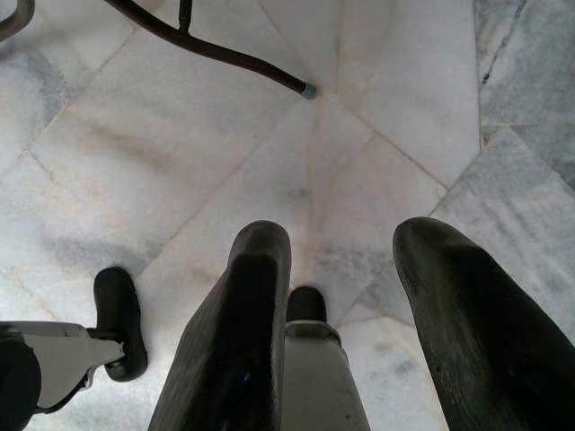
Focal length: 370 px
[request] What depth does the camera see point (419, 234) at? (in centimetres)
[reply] It's about 8.9 cm away.
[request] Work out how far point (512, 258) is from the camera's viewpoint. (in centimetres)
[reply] About 63.2 cm from the camera.
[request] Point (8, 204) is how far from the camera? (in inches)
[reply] 25.9 in or so.
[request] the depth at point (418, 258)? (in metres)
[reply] Estimated at 0.085 m.
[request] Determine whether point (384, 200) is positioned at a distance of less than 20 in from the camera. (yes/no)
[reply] no
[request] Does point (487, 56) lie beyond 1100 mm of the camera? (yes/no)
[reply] no
